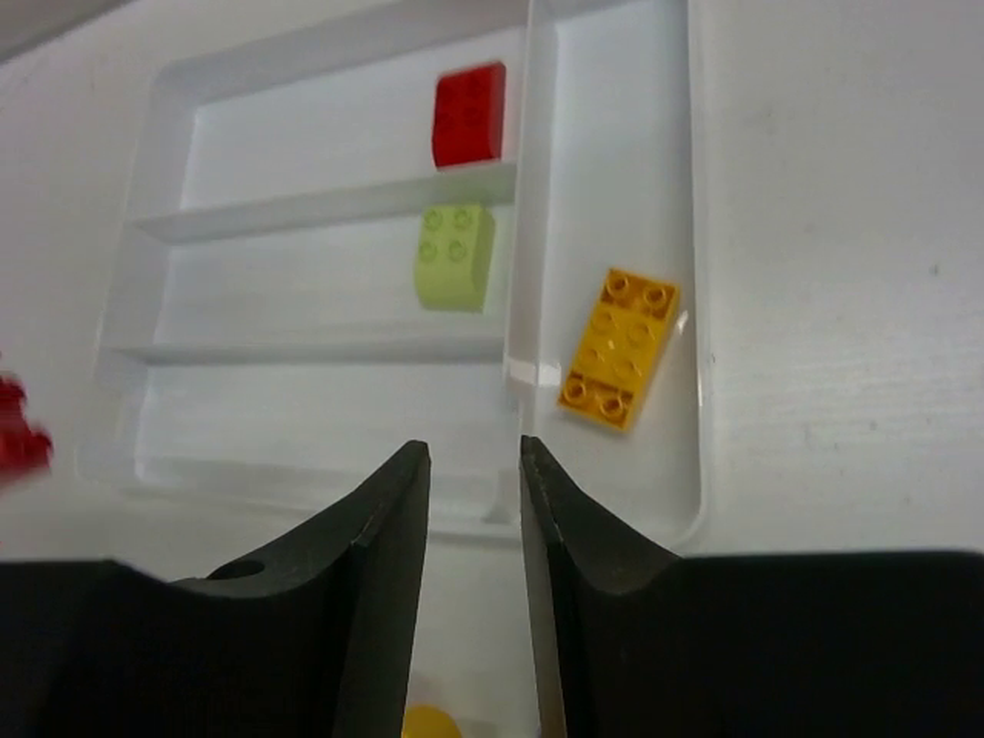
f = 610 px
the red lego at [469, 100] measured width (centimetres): 3.4
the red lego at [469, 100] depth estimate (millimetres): 300
